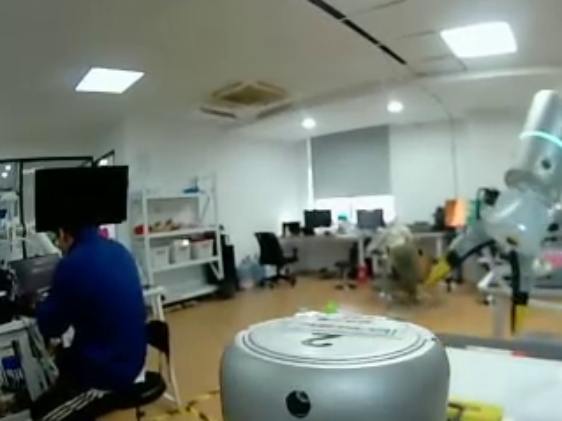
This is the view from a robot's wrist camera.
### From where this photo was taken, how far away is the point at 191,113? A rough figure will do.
5.05 m

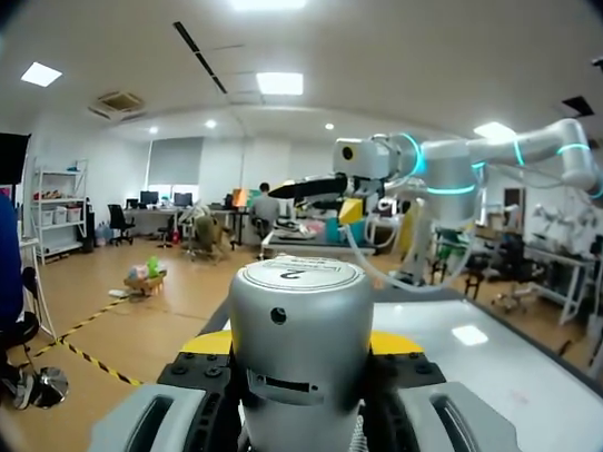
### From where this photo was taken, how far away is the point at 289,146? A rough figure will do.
4.79 m

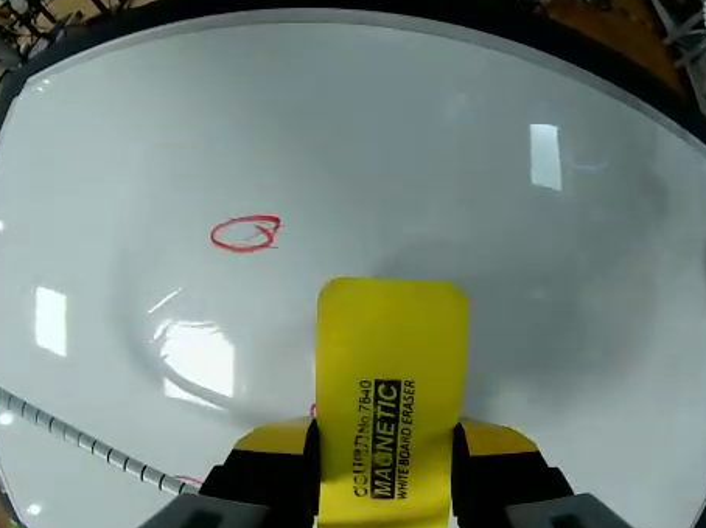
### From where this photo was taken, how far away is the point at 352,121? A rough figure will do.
0.16 m

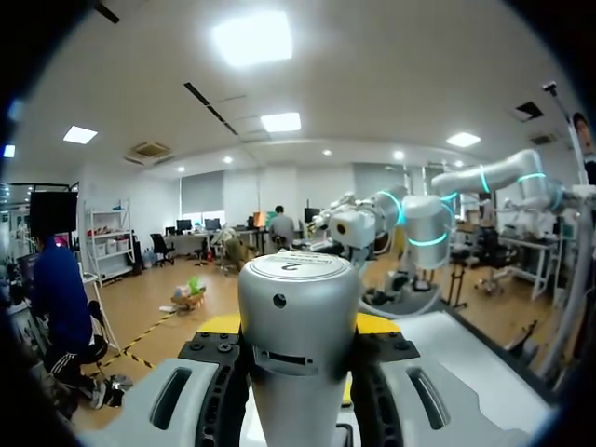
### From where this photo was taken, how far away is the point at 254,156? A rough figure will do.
4.28 m

